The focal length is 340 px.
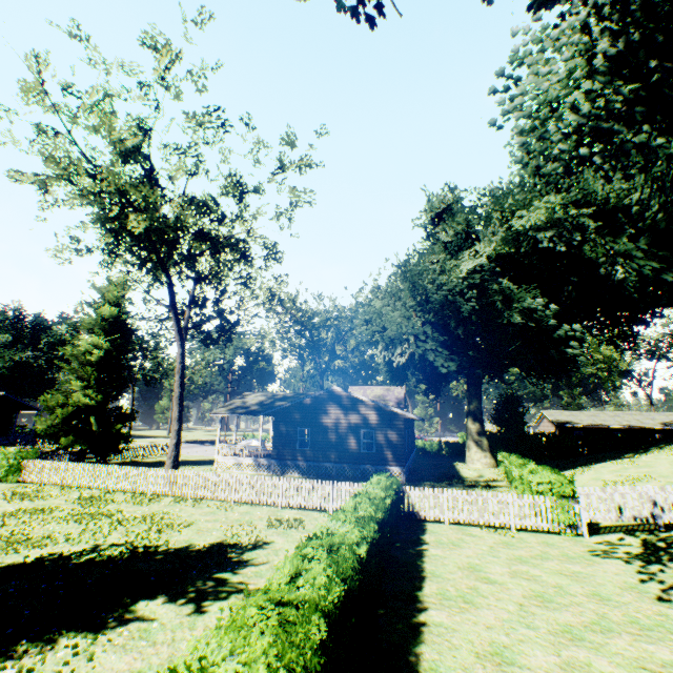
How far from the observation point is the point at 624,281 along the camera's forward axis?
2441 cm

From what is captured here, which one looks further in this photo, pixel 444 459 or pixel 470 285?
pixel 444 459

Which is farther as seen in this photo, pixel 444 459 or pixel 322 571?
pixel 444 459

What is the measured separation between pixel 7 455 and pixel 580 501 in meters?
30.1

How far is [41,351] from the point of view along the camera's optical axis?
63281mm

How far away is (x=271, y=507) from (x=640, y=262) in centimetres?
2679

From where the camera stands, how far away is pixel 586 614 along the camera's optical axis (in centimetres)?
754

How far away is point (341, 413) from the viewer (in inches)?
1012

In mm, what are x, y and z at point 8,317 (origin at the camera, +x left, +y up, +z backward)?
(59349, 3525, -60969)

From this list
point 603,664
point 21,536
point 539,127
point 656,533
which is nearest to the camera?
point 603,664

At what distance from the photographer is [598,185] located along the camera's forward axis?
2577cm

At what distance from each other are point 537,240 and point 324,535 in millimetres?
23456

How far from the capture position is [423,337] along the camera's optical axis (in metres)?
29.3

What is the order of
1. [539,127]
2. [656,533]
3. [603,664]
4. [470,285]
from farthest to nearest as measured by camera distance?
[470,285]
[656,533]
[539,127]
[603,664]

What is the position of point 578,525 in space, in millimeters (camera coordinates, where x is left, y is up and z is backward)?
(-9274, -7222, -12875)

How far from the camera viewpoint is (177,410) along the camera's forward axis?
2022 centimetres

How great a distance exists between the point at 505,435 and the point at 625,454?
1756 cm

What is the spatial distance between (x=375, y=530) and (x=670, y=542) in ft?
36.6

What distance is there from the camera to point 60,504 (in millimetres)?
15758

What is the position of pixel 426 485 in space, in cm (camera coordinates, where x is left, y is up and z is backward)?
(-613, -1014, -2294)

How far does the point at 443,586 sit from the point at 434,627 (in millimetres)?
1968

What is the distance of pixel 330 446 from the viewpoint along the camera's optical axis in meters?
25.3

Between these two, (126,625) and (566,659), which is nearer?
(566,659)
